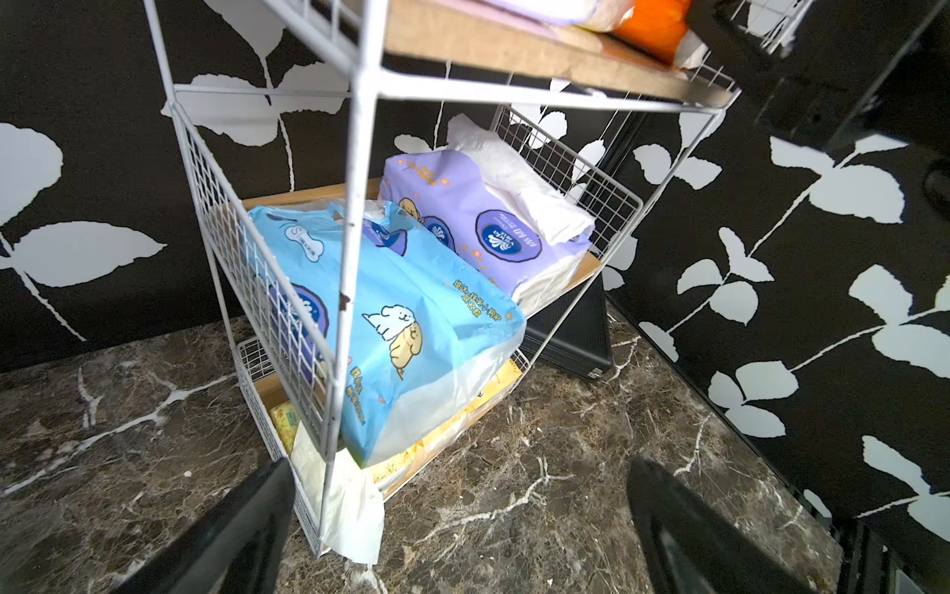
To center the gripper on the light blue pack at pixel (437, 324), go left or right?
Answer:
Left
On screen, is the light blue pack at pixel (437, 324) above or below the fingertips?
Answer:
Above
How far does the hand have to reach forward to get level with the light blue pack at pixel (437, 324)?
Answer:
3 inches
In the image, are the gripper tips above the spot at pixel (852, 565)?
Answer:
Yes
